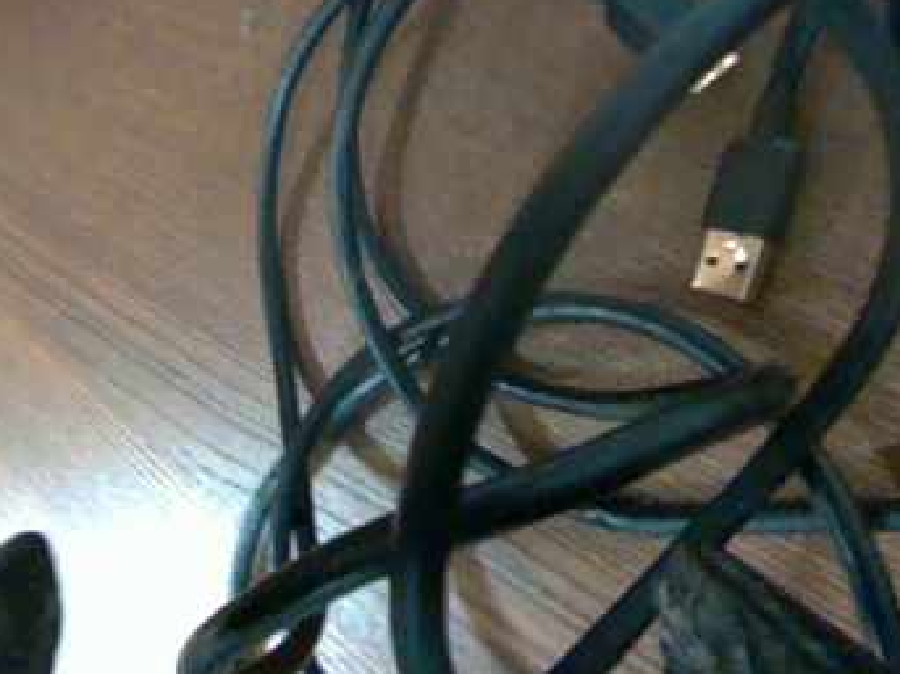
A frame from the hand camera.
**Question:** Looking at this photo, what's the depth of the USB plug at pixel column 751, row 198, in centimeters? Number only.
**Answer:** 16.7

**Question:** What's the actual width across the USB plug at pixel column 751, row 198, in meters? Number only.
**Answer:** 0.015

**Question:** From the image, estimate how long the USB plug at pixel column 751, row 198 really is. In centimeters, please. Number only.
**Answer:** 3.2

